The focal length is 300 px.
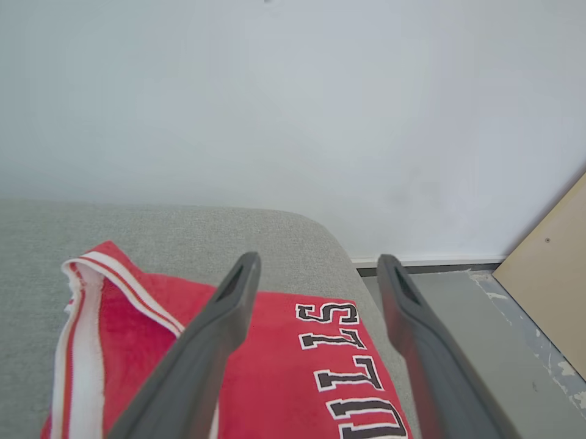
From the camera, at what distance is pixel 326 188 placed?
61.3 centimetres

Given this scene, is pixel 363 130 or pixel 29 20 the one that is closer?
pixel 29 20

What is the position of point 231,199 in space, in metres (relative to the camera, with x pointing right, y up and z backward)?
(-0.112, 0.037, -0.569)

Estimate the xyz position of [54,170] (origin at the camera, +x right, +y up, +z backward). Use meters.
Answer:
(-0.343, 0.071, -0.456)

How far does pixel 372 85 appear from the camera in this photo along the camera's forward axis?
484 millimetres

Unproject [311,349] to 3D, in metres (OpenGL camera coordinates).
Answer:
(0.016, -0.113, -0.261)

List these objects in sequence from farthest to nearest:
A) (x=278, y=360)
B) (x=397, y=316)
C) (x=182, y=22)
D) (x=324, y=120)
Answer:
(x=324, y=120), (x=182, y=22), (x=278, y=360), (x=397, y=316)

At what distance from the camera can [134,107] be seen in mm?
424

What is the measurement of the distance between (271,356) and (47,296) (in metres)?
0.180

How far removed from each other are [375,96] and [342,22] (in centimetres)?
13.2

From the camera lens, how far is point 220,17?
374mm

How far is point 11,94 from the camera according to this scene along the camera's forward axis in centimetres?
37.8

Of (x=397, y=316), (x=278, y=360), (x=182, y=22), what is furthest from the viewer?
(x=182, y=22)

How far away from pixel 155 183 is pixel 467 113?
1.954 ft

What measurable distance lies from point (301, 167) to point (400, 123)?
0.206 meters

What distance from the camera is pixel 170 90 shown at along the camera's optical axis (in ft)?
1.376

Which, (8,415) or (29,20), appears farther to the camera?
(29,20)

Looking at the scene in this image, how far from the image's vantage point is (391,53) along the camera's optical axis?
1.490ft

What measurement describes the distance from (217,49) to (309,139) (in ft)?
0.654

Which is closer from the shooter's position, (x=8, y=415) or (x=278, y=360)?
(x=8, y=415)

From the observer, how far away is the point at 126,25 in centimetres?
35.8

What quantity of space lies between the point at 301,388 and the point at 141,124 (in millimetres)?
402

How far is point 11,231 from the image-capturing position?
287 mm
